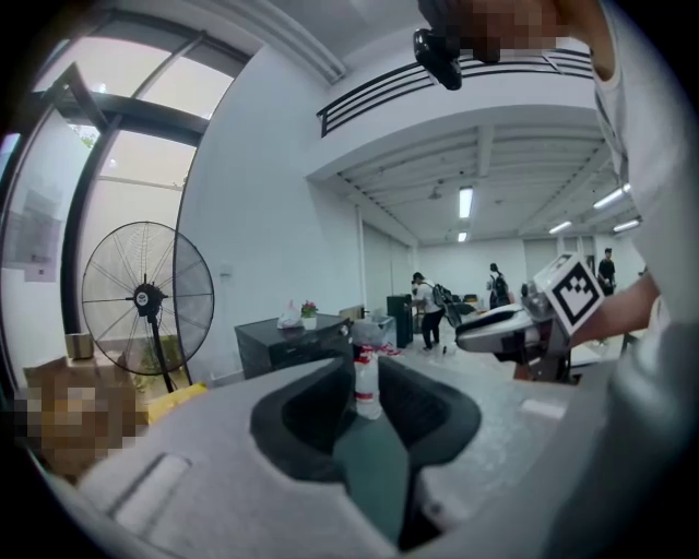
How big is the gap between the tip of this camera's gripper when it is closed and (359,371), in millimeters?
1133

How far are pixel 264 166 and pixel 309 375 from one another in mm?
1849

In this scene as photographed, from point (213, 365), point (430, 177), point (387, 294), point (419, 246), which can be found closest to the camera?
point (213, 365)

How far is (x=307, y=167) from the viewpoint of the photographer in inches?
66.60

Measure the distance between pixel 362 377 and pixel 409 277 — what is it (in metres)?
4.488

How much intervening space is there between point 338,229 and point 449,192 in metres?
1.941

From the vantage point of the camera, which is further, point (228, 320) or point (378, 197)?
point (378, 197)

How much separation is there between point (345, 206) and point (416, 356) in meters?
2.644

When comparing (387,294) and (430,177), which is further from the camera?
(387,294)

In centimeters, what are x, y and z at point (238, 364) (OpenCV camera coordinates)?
(-93.3, 71.0, 107.4)

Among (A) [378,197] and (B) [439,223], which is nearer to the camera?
(A) [378,197]

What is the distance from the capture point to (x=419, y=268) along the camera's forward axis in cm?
531.0

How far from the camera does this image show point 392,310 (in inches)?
116.40

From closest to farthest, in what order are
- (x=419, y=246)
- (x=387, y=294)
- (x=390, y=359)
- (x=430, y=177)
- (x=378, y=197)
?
(x=390, y=359) < (x=430, y=177) < (x=378, y=197) < (x=387, y=294) < (x=419, y=246)

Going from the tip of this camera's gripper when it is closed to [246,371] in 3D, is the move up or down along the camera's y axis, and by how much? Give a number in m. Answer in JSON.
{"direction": "down", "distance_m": 0.552}

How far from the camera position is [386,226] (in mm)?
3527

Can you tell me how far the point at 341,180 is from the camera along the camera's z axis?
6.930 feet

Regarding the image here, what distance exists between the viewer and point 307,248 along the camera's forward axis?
1743mm

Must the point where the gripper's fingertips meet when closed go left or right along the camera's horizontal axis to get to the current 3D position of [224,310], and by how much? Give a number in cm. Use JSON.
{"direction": "left", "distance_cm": 99.1}

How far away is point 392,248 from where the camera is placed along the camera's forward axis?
4.192m

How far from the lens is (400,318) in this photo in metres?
2.871

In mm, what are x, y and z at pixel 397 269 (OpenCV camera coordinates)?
(1152, -199, 4348)

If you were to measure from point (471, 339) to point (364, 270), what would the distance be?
2502 mm

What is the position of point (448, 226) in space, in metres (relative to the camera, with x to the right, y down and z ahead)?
(2.560, -1.365, 4.029)

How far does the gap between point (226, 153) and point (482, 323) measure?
1857 mm

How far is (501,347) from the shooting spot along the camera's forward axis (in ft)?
0.486

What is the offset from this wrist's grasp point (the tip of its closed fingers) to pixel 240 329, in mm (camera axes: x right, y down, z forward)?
(-677, 258, 723)
